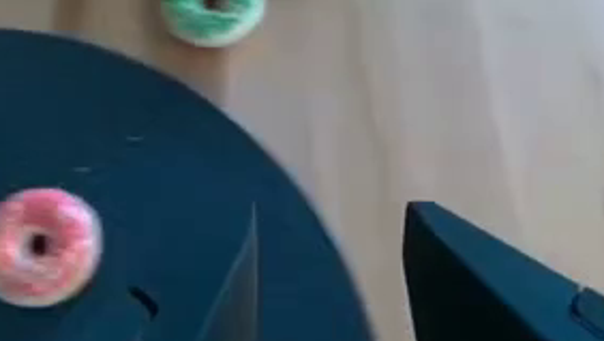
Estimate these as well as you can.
Between the surface at (161, 307) and the surface at (300, 84), the lens is nearest to the surface at (161, 307).
The distance from the camera to the surface at (313, 164) is 315 millimeters.
Along the camera's viewing axis, the surface at (195, 157) is 307 millimeters out.
The distance between the lens and the surface at (375, 24) is 346 millimeters.
The surface at (517, 116) is at a depth of 332 millimeters.
The actual distance between the surface at (161, 307) and the surface at (356, 99) is close to 266 millimeters.
